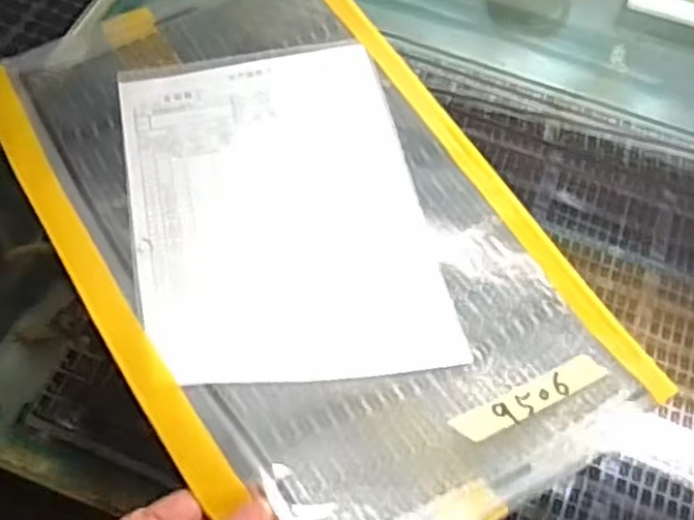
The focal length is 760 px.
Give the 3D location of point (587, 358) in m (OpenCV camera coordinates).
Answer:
(0.168, 0.067, 0.537)

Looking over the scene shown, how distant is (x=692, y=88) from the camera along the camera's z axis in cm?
84.2

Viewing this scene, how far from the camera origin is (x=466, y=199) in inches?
23.48

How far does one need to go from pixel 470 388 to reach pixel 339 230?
0.506ft

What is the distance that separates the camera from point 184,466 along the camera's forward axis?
41.8 centimetres

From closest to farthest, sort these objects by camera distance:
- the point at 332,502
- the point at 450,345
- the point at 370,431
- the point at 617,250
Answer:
the point at 332,502 < the point at 370,431 < the point at 450,345 < the point at 617,250

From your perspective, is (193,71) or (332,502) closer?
(332,502)

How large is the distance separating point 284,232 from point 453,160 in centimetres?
14.9

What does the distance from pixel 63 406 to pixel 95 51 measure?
31.1cm

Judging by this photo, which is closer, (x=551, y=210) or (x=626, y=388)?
(x=626, y=388)

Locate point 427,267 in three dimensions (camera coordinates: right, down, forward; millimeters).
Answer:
(61, 4, 572)

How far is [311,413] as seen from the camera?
46.5 cm

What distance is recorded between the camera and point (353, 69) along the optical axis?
2.126ft

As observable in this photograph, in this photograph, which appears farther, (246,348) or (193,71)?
(193,71)

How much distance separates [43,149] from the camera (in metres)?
0.59

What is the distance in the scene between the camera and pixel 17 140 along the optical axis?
0.60 metres

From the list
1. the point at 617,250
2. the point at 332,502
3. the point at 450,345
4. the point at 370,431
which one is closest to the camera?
the point at 332,502

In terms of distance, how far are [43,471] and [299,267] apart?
0.691 feet

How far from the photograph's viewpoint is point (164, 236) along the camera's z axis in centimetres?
56.3

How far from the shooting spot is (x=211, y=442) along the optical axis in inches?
16.65

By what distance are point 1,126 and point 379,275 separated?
0.32 m

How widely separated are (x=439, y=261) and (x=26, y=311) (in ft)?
1.31

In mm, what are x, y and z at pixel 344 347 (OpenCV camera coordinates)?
(-1, 57, 522)
